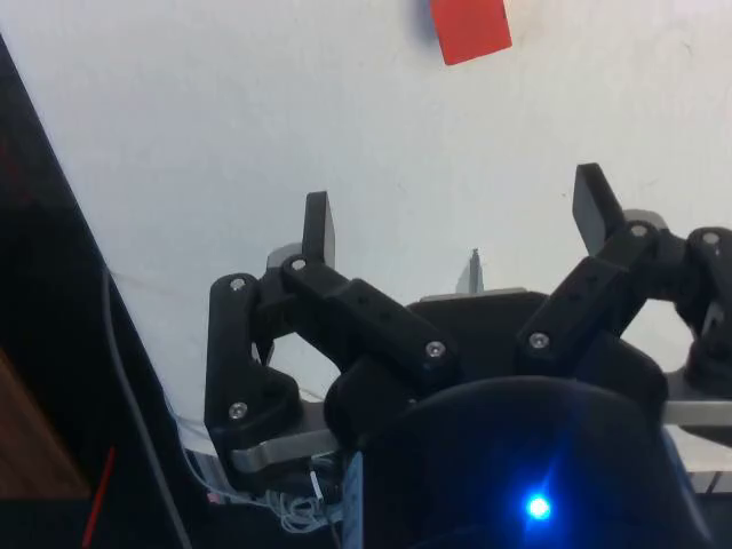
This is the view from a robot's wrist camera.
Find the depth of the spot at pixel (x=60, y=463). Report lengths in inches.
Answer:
I'd say 42 in.
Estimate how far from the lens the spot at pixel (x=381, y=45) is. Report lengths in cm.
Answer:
I'd estimate 55 cm.
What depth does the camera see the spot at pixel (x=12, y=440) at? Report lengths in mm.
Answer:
1031 mm, roughly.
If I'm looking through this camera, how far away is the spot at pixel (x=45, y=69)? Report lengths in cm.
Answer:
57 cm.
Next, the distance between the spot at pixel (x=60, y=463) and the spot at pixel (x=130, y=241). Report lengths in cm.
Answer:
Close to 54 cm.
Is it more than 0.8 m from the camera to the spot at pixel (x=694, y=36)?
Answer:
No
